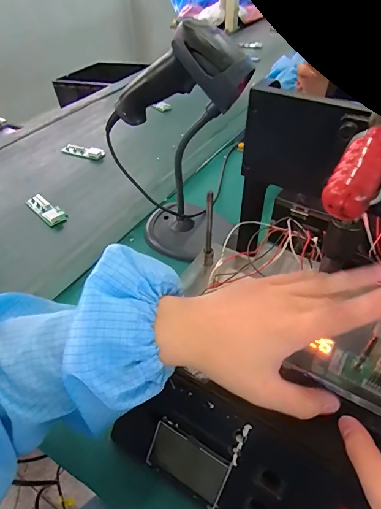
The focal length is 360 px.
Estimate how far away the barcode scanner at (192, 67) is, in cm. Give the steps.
Opposite edges: (214, 26), (131, 125)
True size ≈ 15.1 cm
Apparent size = √((214 - 131)² + (125 - 26)²) = 129 px
Distance = focal length · true size / apparent size = 360 · 15.1 / 129 = 42.1 cm
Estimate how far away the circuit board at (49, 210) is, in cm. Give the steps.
Opposite edges: (32, 196), (62, 223)
True size ≈ 7.1 cm
Apparent size = √((62 - 32)² + (223 - 196)²) = 40 px
Distance = focal length · true size / apparent size = 360 · 7.1 / 40 = 63.9 cm
